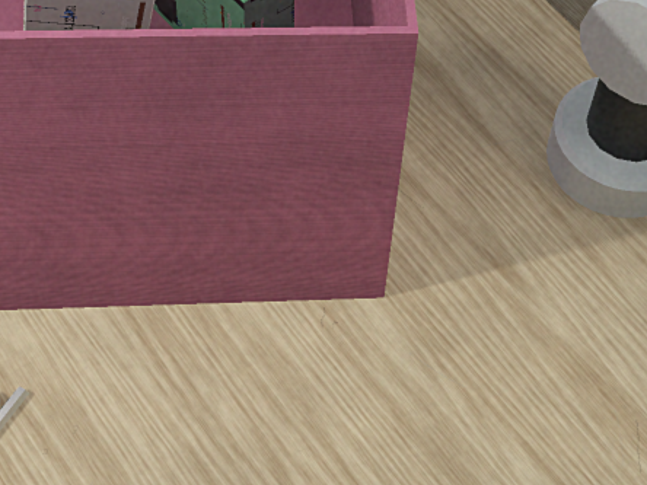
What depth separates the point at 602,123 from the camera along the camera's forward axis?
2.481 ft

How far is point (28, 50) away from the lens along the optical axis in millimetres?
564

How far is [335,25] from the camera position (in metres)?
0.861

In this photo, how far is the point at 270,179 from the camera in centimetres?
65.0

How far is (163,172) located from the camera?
641 mm

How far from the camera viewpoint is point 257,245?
69.8 cm

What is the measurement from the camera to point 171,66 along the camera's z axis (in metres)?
0.577

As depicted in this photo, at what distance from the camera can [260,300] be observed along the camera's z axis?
2.445 feet

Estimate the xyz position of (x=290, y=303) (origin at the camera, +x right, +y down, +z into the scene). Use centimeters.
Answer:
(-1.8, 3.5, 74.6)

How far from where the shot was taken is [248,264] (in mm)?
713

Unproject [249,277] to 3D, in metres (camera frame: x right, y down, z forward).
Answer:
(-0.040, 0.019, 0.724)
